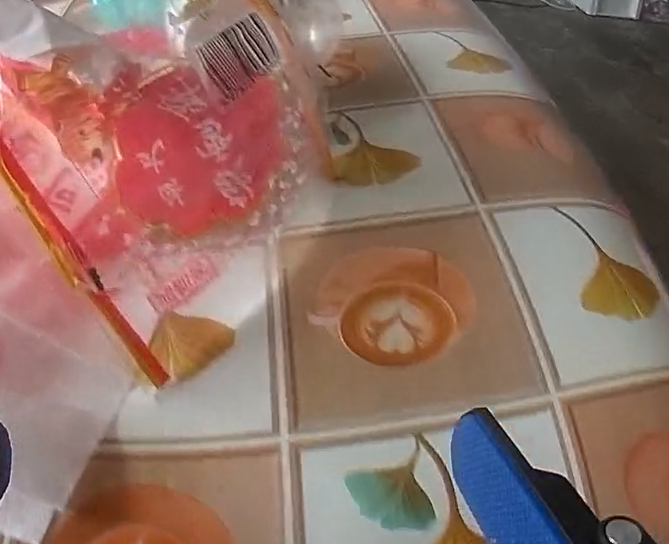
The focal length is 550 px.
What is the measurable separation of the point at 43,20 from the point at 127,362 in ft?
0.432

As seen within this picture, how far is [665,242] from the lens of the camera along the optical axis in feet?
3.111

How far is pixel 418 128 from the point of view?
30.6 centimetres

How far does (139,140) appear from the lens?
0.175 meters

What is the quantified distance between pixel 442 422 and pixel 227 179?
0.119m

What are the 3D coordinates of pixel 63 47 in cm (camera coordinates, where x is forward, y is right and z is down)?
(16.0, -9.0, -7.9)

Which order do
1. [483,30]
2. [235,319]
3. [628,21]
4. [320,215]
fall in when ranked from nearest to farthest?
[235,319], [320,215], [483,30], [628,21]

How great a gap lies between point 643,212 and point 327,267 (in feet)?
3.319

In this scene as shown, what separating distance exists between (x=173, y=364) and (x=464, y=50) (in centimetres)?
30.5

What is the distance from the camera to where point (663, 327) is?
8.42 inches

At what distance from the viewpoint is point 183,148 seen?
0.610 ft

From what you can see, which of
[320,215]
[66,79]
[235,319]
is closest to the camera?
[66,79]

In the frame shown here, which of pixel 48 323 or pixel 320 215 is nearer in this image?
pixel 48 323

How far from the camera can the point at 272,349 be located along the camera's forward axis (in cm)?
21.2

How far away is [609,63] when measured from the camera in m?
1.441

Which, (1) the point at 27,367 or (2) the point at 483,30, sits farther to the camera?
(2) the point at 483,30

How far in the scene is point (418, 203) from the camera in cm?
26.3

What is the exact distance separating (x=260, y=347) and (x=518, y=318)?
0.346 ft

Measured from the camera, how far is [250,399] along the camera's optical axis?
0.197 metres

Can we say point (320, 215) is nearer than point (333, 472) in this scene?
No

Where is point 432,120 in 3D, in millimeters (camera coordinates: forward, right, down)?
(311, 60, -88)

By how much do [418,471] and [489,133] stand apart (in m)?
0.200

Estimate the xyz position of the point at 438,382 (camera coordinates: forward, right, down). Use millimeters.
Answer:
(199, 40, 41)
